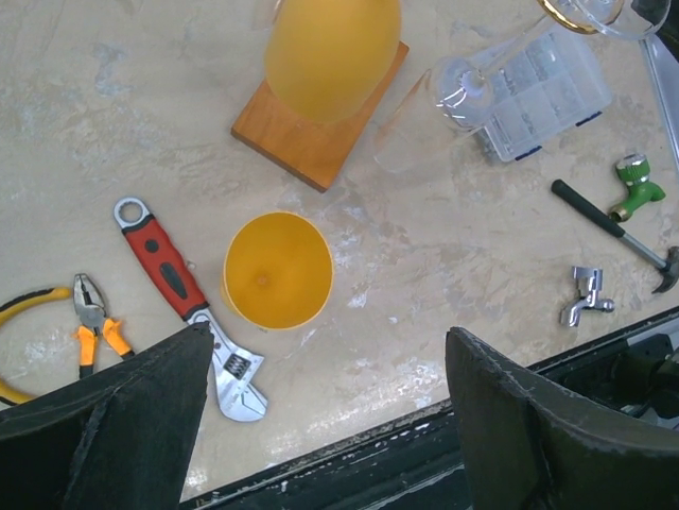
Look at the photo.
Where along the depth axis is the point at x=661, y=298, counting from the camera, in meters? 0.650 m
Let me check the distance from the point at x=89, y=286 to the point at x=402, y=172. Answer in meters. 0.357 m
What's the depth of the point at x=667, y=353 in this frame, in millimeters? 611 mm
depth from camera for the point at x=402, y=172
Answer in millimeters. 551 mm
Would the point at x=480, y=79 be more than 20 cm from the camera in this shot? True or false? true
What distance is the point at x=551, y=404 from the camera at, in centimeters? 8.2 cm
